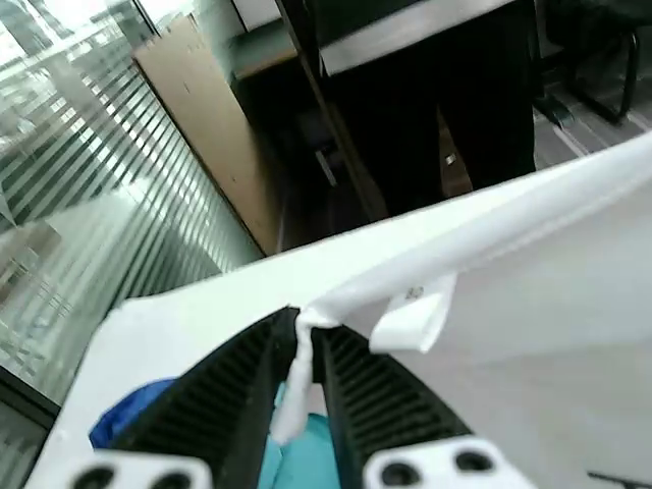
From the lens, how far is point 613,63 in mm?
1961

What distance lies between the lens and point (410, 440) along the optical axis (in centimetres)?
8.1

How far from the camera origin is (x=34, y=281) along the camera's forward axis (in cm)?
66.5

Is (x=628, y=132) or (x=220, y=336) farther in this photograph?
(x=628, y=132)

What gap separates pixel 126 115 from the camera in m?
1.03

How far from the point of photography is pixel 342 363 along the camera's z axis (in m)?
0.10

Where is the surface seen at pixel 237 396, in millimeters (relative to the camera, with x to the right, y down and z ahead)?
(-18, 31, 93)

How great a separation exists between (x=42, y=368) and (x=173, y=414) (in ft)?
2.17

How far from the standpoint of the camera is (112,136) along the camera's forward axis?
958 mm

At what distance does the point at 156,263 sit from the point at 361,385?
0.93 metres

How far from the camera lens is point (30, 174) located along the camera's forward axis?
720mm

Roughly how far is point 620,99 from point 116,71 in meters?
1.78

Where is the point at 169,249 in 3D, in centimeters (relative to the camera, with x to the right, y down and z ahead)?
(-34.6, 1.1, 102.2)

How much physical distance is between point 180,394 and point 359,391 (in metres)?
0.04

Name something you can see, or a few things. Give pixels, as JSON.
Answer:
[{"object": "neck label", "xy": [413, 317]}, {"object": "shirt", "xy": [550, 265]}]

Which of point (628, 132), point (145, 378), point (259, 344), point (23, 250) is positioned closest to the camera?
point (259, 344)

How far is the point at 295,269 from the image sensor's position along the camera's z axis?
1.948 ft

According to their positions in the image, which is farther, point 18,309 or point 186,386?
point 18,309
